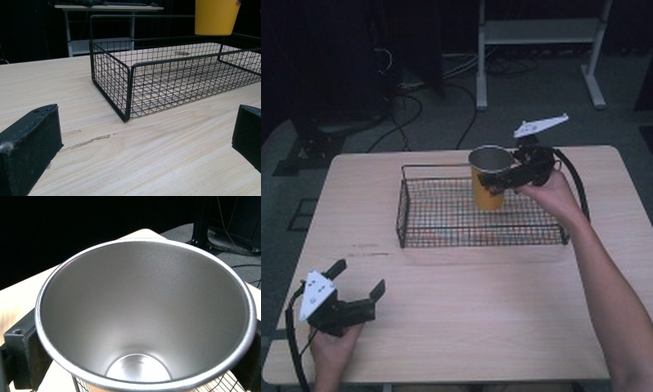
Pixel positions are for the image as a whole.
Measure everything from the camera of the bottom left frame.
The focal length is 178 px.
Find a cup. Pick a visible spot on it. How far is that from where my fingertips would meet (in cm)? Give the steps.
Where the fingertips would meet: at (130, 304), depth ≈ 11.2 cm
Cup: at (143, 318), depth ≈ 11.0 cm
Ahead = object depth - fingertip depth = 11.0 - 11.2 = -0.2 cm
Right of the fingertips ≈ 0.8 cm
Down from the fingertips ≈ 0.9 cm
Distance = √(ahead² + right² + down²) = √((-0.2)² + 0.8² + 0.9²) = 1.2 cm
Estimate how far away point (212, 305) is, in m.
0.080
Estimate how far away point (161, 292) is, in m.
0.098
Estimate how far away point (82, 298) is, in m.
0.090
